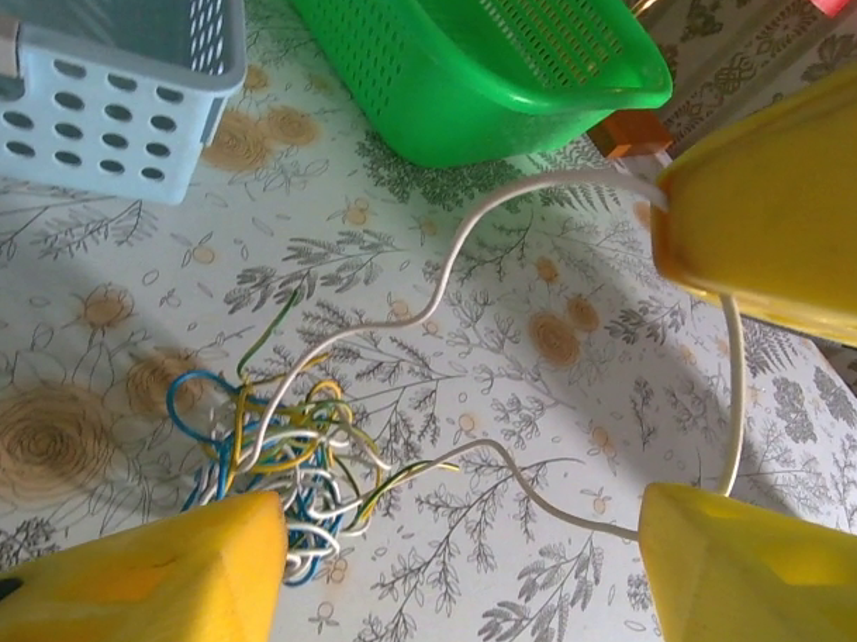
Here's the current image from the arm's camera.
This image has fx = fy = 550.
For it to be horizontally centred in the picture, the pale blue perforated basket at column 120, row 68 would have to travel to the right.
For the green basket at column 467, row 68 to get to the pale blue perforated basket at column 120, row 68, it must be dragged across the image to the left.
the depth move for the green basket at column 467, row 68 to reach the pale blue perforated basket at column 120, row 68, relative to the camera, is closer
